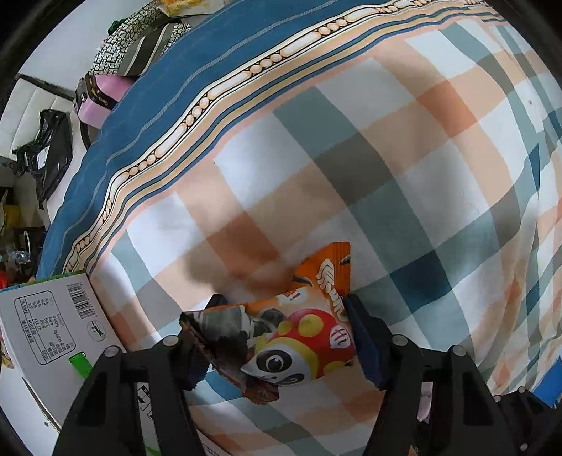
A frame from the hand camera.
(1) Ranking the point at 209,209 and the point at 200,315 by distance from the camera, which comes out farther?
Solution: Farther: the point at 209,209
(2) How far off is the point at 203,402 from the point at 193,360?
Solution: About 4.8 inches apart.
(3) Need depth of the point at 227,369 from the camera.
Solution: It's about 2.7 inches away.
(4) In this picture, how far from the camera is the point at 203,402?
Solution: Looks like 5.2 inches.
(5) how far between the point at 200,112 and the point at 209,209
Solution: My estimate is 2.4 inches.
(6) So how far away from us is the point at 200,112 in this picture?
Solution: Depth: 4.4 inches.
(7) What's the as-the-crow-flies distance from the point at 239,85 to the point at 227,369?
Solution: I get 5.5 inches.
